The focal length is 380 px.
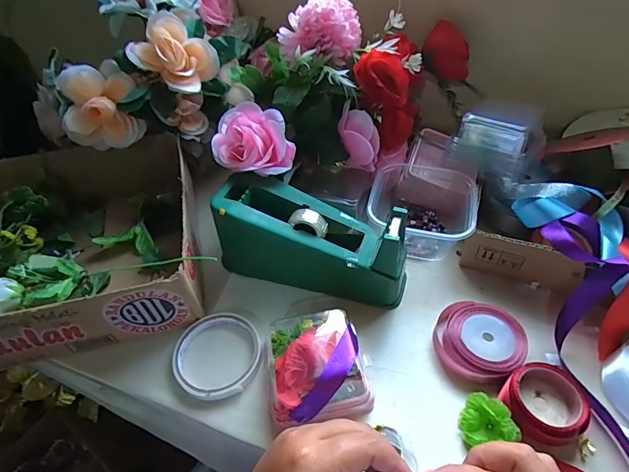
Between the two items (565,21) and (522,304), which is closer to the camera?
(522,304)

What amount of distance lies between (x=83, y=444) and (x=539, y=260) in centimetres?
97.5

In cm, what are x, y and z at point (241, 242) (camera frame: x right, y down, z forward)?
(-7.9, 0.8, 41.4)

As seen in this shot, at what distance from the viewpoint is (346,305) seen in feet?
1.398

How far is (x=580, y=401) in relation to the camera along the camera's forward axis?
31.9 cm

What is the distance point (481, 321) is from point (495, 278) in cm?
7.9

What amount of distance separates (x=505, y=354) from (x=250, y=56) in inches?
20.12

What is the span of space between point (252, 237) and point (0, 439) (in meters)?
0.832

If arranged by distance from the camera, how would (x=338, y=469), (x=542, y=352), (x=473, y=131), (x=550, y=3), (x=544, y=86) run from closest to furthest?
(x=338, y=469)
(x=542, y=352)
(x=473, y=131)
(x=550, y=3)
(x=544, y=86)

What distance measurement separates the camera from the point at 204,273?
0.463 meters

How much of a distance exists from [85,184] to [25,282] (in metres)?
0.152

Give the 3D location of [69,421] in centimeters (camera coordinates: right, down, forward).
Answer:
(-55.1, 41.7, 85.5)

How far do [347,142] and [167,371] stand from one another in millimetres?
326

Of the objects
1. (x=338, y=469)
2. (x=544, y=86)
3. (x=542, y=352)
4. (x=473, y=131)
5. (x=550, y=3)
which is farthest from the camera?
(x=544, y=86)

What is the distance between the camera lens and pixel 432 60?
0.500m

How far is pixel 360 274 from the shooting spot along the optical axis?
1.256 ft

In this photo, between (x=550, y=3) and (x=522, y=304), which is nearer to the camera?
(x=522, y=304)

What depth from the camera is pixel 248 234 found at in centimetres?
40.3

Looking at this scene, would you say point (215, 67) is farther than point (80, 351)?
Yes

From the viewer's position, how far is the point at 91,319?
366 mm

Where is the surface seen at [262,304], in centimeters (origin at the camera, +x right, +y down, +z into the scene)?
(-6.0, 8.0, 44.3)

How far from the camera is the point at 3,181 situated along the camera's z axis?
0.522 metres

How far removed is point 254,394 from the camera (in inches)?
14.13
